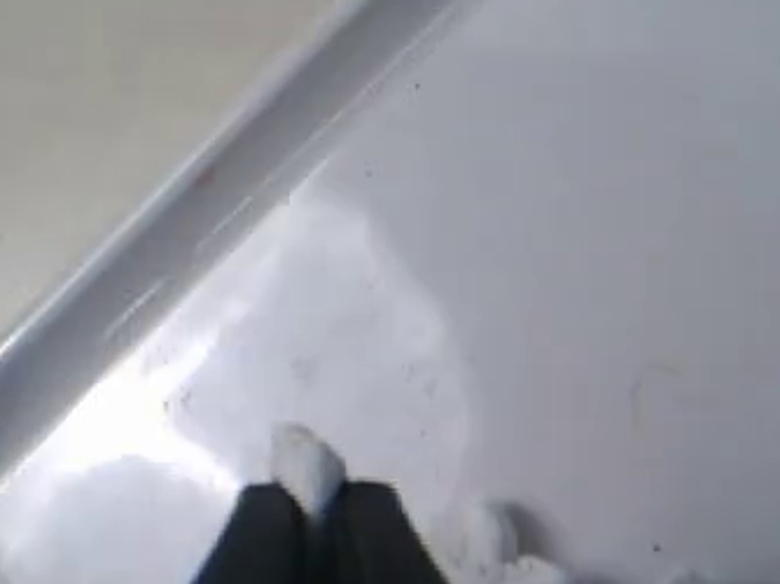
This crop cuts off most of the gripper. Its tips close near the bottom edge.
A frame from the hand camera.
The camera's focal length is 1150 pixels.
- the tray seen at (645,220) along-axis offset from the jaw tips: 7 cm.
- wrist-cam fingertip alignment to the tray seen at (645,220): Right 5 cm, up 1 cm.
